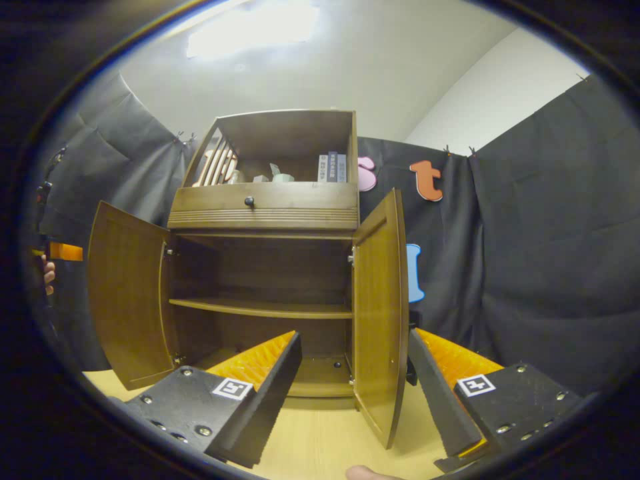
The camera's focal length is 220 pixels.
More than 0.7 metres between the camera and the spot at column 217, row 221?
no
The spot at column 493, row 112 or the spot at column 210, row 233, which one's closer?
the spot at column 210, row 233
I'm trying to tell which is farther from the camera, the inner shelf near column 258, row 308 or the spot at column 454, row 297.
the spot at column 454, row 297
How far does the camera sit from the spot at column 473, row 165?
1.072 metres
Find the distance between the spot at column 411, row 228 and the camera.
0.965 metres
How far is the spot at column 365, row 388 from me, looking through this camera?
0.366 metres
